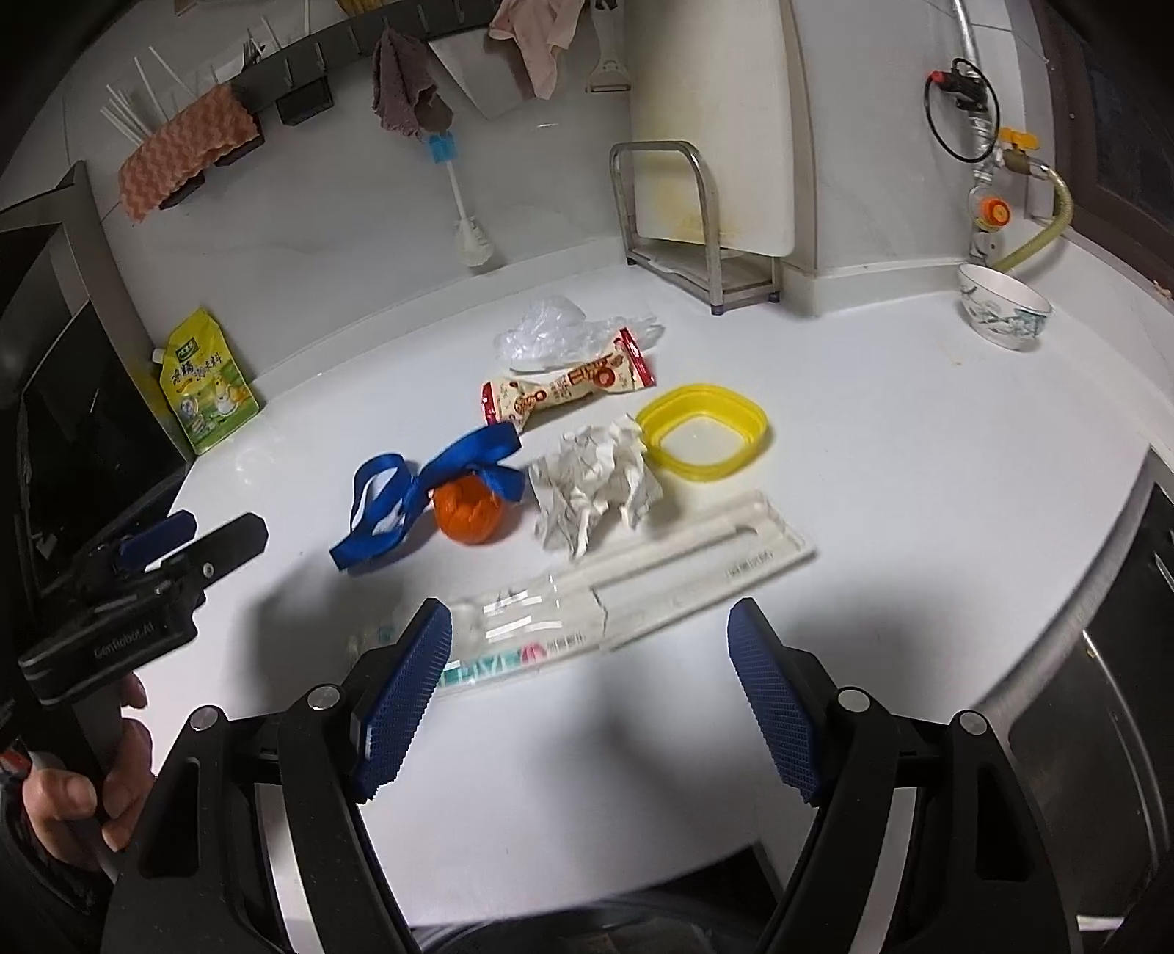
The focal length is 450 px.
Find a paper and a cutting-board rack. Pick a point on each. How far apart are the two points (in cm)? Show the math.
Paper: pixel (594, 483), depth ~ 21.3 cm
Cutting-board rack: pixel (707, 210), depth ~ 31.7 cm
Offset in the image plane ~ 25.7 cm
Depth offset = 31.7 - 21.3 = 10.4 cm
Straight-line distance = sqrt(offset in the image plane**2 + depth offset**2) = sqrt(25.7**2 + 10.4**2) = 27.7 cm
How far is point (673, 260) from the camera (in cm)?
45.4
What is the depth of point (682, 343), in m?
0.363
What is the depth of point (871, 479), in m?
0.225
